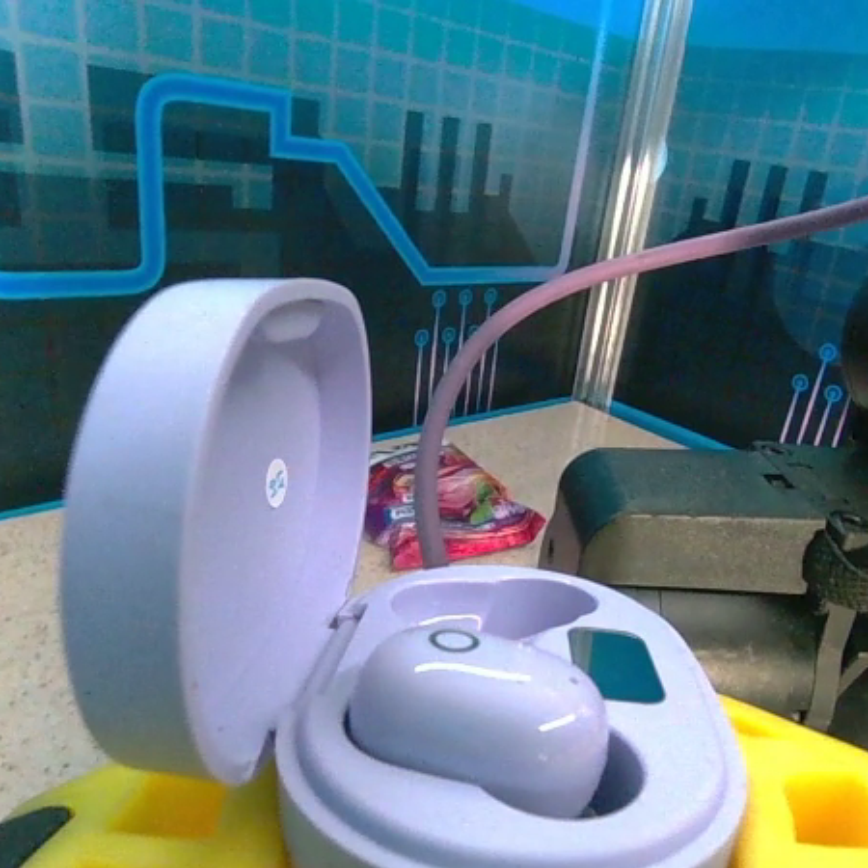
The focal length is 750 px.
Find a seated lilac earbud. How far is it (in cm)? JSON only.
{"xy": [463, 705], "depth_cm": 5.5}
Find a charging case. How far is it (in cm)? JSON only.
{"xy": [218, 635], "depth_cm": 6.3}
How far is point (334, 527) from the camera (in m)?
0.092
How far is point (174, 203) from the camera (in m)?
0.554
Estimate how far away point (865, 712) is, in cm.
17.5
